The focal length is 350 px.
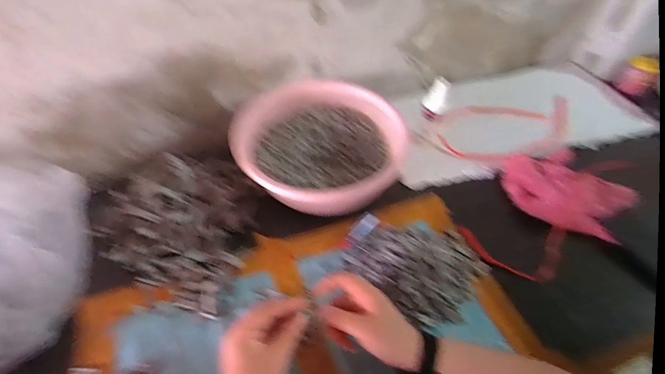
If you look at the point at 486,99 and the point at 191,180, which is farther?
the point at 486,99

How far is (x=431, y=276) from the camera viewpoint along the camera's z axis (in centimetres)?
48.1

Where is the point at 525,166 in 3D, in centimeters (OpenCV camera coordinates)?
(32.7, -3.4, 59.7)

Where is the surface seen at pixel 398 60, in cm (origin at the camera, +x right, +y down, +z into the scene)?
(12.6, -24.2, 67.5)

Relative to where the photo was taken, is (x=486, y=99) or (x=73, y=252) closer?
(x=73, y=252)

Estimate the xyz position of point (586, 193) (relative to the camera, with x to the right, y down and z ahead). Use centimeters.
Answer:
(41.5, 1.0, 57.6)

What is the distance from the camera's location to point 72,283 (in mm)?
460

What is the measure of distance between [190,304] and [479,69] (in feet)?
2.369

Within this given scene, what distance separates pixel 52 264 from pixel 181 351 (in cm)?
20.0

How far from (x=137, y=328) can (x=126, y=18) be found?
1.380ft

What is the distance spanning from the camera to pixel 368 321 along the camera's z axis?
0.395 m

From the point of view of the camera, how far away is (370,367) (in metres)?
0.422

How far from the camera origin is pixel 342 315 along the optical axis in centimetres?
40.2

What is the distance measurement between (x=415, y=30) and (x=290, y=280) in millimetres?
487

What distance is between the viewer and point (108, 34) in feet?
1.619

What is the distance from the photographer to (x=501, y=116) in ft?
2.331

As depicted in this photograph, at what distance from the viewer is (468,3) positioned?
665 mm

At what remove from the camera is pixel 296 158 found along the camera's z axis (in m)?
0.604

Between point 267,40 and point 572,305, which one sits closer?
point 572,305

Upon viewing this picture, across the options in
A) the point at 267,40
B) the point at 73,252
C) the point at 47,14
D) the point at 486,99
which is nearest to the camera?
the point at 47,14

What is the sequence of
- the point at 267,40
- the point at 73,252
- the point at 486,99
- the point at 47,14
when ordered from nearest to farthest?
the point at 47,14 < the point at 73,252 < the point at 267,40 < the point at 486,99

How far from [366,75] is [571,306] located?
50.8 cm

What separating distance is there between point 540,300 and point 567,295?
3.6 centimetres
